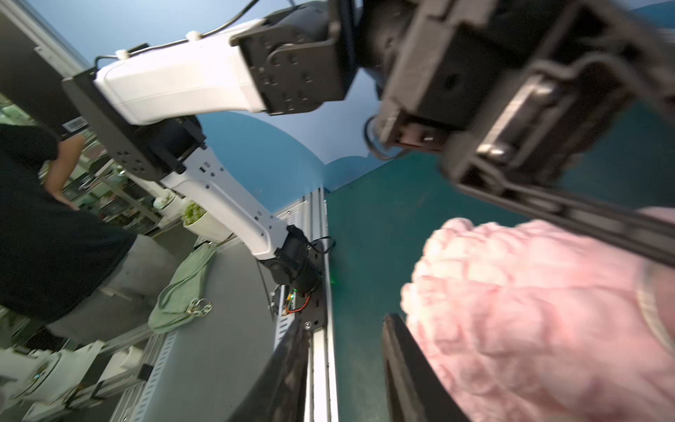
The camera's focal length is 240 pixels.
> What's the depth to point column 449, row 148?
Roughly 107 mm
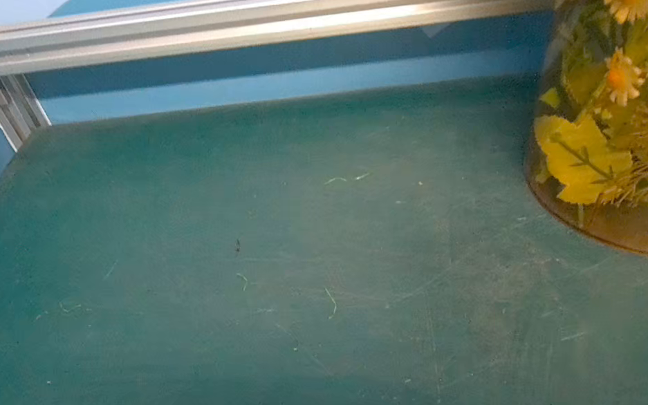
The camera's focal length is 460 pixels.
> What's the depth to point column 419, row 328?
Roughly 252 mm
